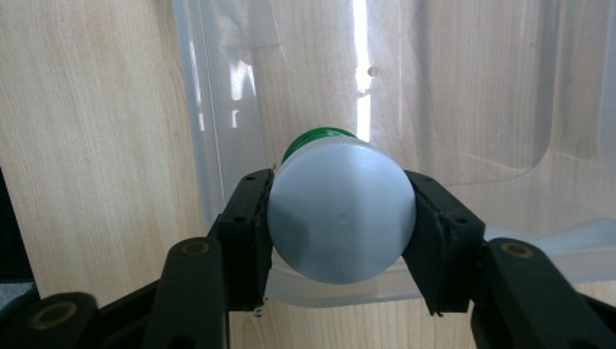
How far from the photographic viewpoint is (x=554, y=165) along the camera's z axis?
198 mm

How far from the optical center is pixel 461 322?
0.22 meters

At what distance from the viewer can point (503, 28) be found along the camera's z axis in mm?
182

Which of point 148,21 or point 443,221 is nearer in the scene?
point 443,221

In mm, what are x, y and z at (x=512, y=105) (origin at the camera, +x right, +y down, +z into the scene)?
(124, -42, 191)

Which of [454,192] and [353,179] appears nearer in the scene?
[353,179]

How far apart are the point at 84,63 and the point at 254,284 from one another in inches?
7.17

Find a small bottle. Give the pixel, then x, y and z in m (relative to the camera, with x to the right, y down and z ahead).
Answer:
(340, 211), at (0.009, 0.010, 0.085)

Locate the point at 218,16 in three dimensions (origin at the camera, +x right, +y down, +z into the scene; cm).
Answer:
(-5.0, -8.9, 17.8)

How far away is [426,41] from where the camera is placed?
0.600ft

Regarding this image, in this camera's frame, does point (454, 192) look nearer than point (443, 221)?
No

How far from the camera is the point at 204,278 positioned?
6.0 cm

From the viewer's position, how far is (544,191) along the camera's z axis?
0.20 m

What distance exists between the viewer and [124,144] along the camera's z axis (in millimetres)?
191

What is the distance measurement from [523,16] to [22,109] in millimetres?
299

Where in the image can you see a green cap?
(313, 137)

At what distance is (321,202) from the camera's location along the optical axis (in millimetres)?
84

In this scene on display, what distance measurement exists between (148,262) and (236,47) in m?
0.15

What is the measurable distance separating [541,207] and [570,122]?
55 millimetres
